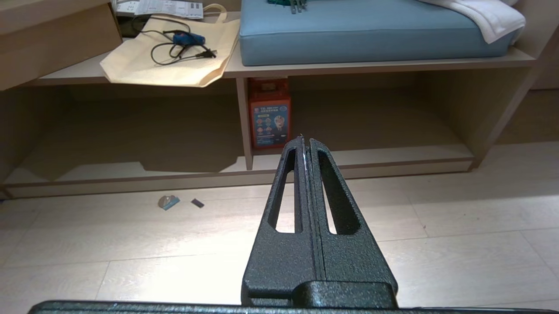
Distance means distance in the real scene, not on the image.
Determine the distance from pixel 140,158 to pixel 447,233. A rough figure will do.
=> Estimated: 102 cm.
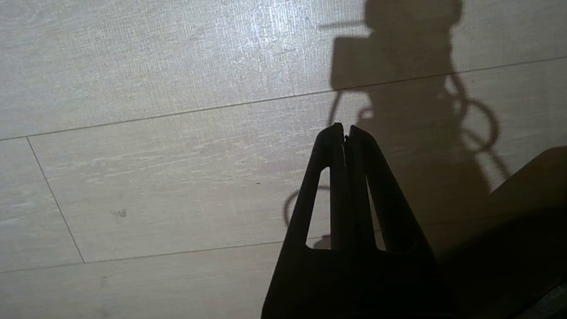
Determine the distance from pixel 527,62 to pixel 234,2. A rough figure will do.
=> Estimated: 33 cm.
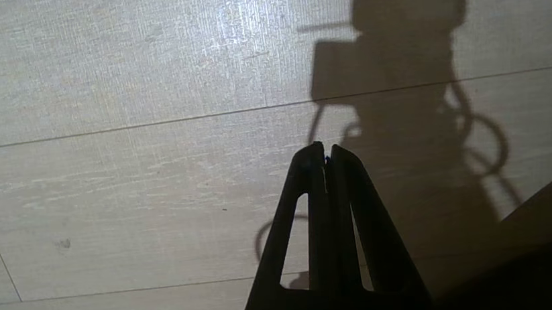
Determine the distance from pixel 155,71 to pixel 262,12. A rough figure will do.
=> Estimated: 12 cm.
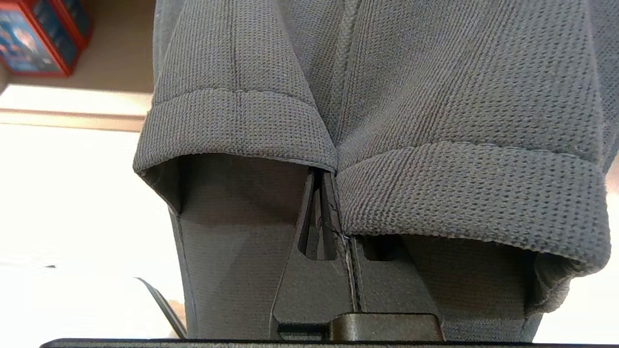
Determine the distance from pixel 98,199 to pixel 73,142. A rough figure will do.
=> Estimated: 19 cm.
